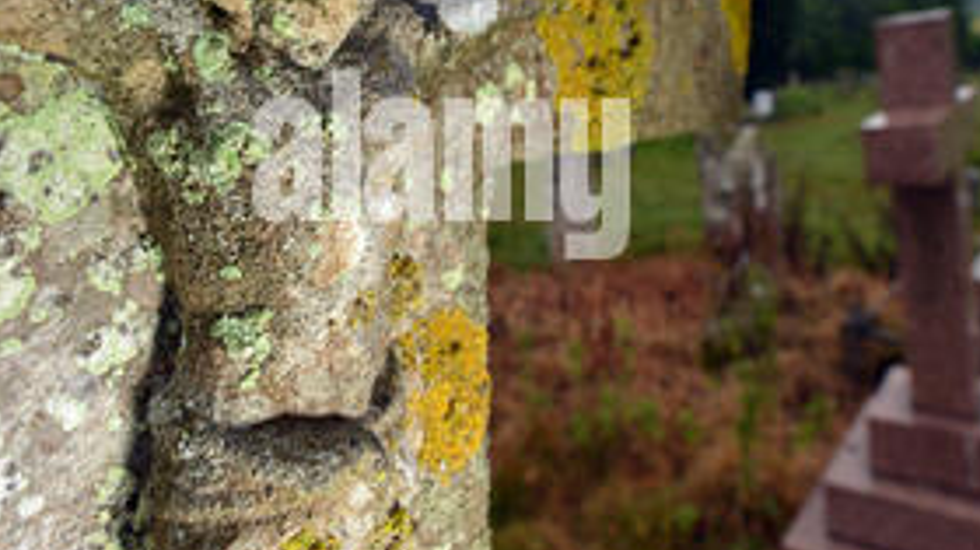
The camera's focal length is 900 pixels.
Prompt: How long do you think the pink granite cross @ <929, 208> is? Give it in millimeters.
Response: 965mm

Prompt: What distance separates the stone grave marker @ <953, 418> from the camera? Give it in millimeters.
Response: 2316mm

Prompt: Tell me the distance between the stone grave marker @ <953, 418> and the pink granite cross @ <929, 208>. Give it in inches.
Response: 22.1in

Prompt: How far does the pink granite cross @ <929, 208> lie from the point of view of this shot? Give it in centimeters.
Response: 221.1cm

